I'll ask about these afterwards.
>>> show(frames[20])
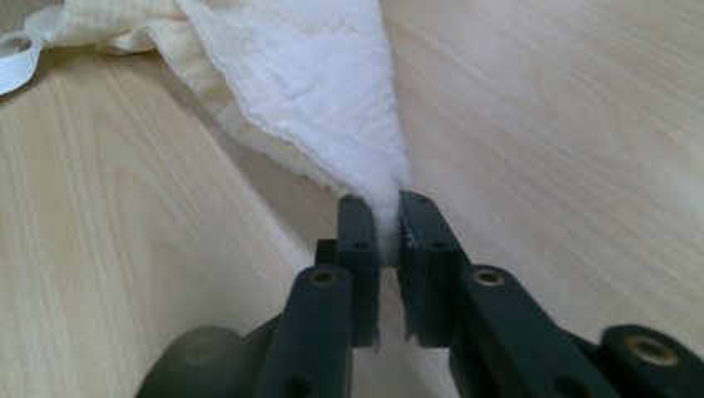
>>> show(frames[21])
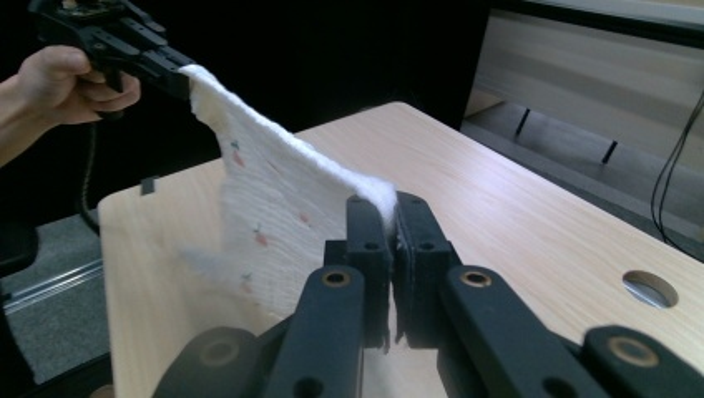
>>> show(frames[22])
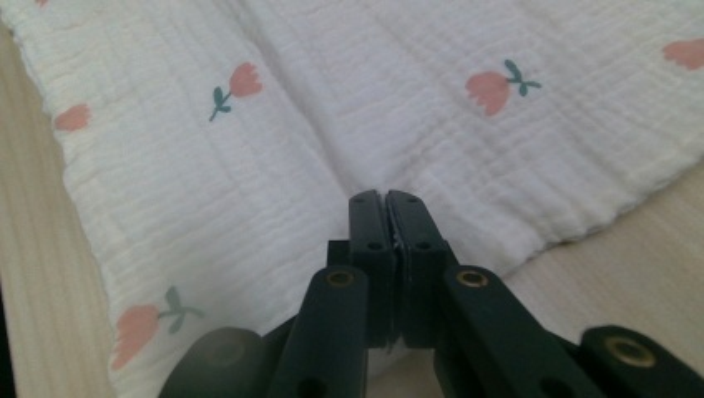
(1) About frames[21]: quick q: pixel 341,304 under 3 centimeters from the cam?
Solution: no
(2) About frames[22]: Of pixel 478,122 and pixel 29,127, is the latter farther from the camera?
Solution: yes
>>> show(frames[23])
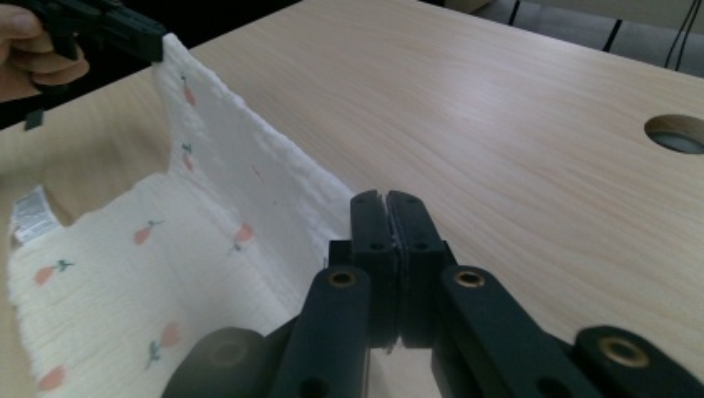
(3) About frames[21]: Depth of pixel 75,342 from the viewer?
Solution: about 112.5 centimeters
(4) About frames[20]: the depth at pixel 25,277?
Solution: about 13.0 centimeters
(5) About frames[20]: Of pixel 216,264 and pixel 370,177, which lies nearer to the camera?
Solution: pixel 370,177
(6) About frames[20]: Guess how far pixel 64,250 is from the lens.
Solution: about 13.4 centimeters
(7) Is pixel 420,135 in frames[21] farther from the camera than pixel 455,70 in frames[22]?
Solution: yes
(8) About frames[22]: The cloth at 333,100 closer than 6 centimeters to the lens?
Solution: no
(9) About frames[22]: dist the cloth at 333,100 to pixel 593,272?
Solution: about 10.0 centimeters
